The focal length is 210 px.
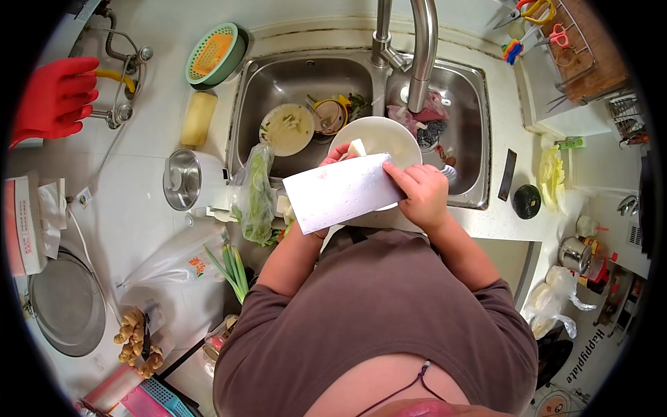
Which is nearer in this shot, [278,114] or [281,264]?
[281,264]

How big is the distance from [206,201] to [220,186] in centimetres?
8.7

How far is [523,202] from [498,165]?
127 mm

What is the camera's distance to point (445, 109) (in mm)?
608

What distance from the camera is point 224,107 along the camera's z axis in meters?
0.576

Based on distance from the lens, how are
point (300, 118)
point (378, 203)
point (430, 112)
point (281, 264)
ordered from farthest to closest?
point (300, 118), point (430, 112), point (281, 264), point (378, 203)

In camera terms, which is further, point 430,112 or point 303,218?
point 430,112

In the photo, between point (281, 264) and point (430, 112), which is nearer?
point (281, 264)

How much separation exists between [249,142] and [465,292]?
26.62 inches

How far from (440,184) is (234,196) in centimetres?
53.3

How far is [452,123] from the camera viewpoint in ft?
1.992

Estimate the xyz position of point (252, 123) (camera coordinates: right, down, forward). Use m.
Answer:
(-0.250, -0.267, 0.635)

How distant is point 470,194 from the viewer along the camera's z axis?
499 mm

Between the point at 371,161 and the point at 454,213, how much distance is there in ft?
1.052

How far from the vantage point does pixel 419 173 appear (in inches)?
11.59

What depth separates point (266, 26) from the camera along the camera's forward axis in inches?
19.30

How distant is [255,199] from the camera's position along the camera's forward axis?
0.521m

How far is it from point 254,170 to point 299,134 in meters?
0.210

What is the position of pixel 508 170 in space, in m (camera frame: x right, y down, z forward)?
(0.505, -0.095, 0.439)

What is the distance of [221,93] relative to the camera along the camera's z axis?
1.887ft

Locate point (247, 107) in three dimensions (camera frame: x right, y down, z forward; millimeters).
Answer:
(-262, -310, 602)

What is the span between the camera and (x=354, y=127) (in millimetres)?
456

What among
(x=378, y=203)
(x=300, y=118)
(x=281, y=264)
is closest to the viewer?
(x=378, y=203)
